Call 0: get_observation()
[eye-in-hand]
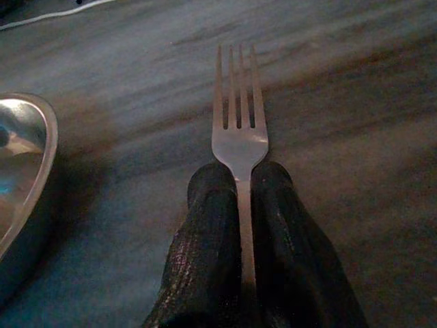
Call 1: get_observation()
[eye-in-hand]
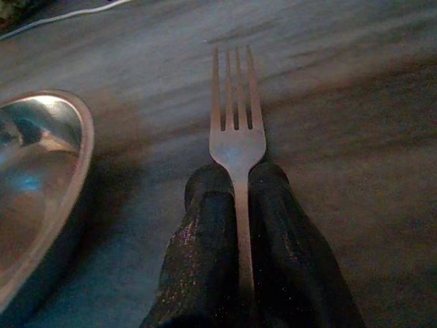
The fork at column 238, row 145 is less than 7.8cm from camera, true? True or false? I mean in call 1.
False.
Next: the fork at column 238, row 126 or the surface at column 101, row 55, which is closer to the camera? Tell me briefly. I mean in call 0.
The fork at column 238, row 126 is in front.
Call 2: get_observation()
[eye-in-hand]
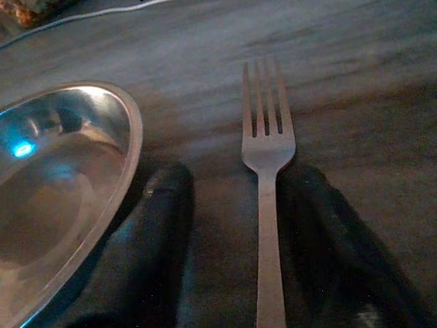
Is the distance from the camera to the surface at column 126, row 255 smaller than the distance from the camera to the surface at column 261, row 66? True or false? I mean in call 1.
True.
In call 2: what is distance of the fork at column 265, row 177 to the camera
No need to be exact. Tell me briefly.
I'd say 11cm.
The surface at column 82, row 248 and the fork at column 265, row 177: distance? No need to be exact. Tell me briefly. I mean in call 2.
Approximately 7cm.
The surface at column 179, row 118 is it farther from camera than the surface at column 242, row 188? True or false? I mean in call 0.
True.
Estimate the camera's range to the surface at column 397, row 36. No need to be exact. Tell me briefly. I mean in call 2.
Estimated at 15cm.
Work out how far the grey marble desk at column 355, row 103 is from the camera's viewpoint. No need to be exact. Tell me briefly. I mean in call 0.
It's about 12cm away.
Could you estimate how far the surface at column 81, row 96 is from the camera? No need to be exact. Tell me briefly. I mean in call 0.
It's about 18cm away.
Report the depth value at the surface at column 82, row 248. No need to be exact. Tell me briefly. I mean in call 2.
Around 8cm.
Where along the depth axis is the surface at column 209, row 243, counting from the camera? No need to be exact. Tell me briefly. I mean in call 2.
About 10cm.
